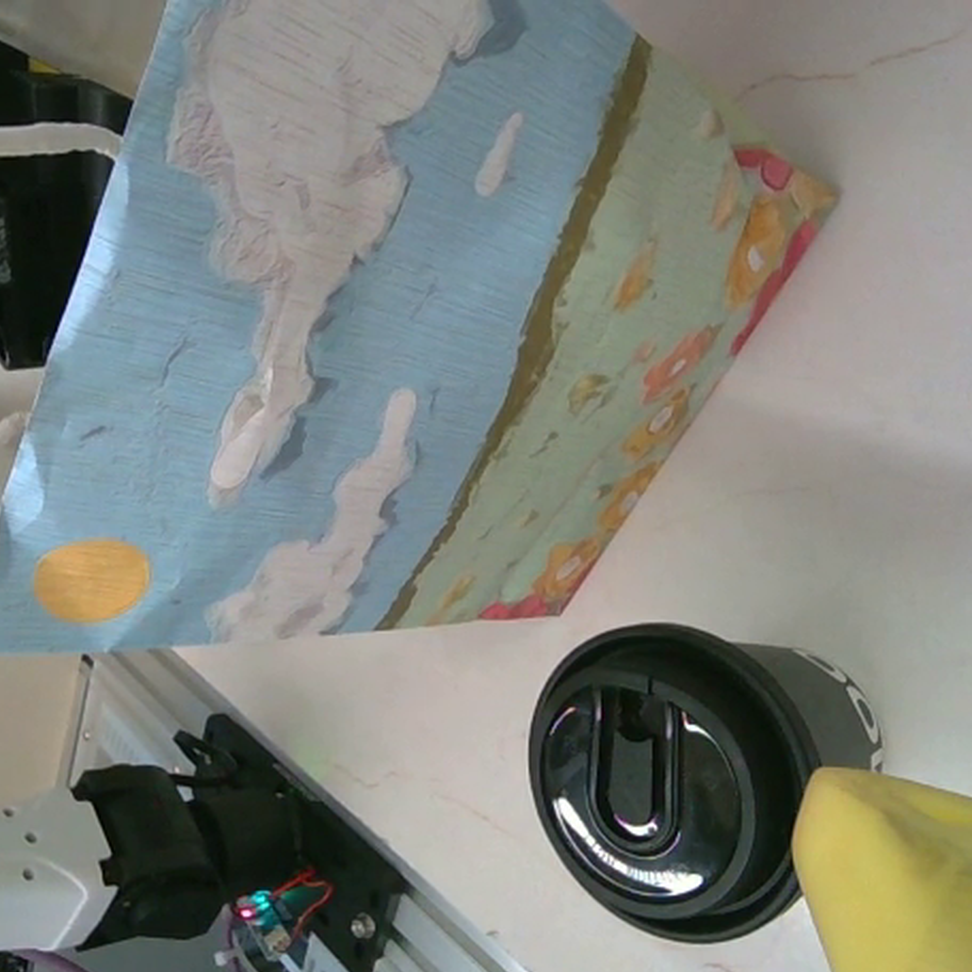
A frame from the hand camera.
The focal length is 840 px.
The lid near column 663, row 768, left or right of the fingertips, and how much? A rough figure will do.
right by 0.08m

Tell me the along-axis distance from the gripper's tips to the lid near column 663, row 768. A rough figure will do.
0.10m

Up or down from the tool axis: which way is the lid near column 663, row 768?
down

